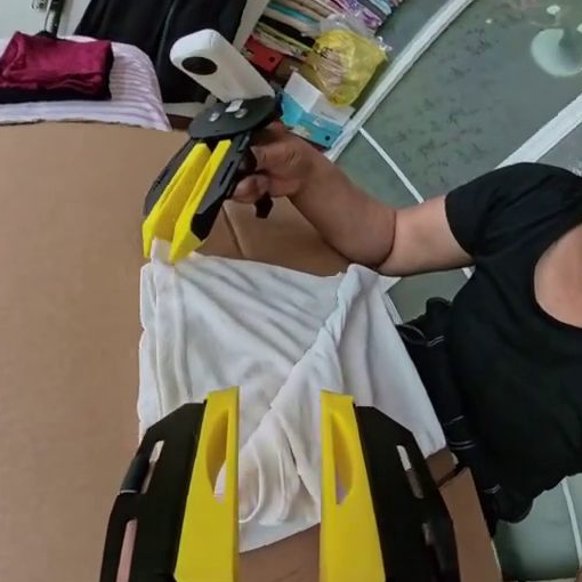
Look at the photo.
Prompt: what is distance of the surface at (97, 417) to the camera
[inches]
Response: 9.3 inches

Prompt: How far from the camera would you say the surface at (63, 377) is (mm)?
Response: 243 millimeters

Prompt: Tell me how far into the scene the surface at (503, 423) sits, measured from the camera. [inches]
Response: 16.9 inches

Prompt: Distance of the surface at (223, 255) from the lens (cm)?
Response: 44.6 centimeters

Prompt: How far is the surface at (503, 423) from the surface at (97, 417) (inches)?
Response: 22.3 inches

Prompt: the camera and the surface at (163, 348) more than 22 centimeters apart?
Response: yes

